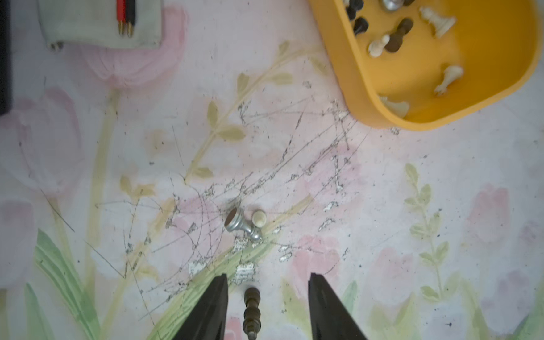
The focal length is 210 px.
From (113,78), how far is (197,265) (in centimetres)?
20.4

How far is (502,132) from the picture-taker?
252mm

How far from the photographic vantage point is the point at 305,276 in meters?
0.235

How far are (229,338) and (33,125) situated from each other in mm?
293

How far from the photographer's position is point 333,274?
0.779 feet

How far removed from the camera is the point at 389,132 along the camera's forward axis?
0.240m

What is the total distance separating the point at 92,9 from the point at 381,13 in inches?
11.65

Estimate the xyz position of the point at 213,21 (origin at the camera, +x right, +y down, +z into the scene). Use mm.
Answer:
(-63, -148, 220)

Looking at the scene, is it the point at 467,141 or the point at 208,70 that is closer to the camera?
the point at 208,70

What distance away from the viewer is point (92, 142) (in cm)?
21.2

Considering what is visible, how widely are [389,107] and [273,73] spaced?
5.11 inches

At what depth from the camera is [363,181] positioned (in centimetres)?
23.8

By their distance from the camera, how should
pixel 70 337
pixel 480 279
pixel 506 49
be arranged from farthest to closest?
1. pixel 480 279
2. pixel 70 337
3. pixel 506 49

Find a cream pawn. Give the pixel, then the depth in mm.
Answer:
[258,218], 223 mm

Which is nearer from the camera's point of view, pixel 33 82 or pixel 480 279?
pixel 33 82

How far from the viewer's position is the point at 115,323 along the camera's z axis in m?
0.217

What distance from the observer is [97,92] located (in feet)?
0.692

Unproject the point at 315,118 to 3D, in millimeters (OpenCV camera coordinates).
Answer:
(48, -54, 232)
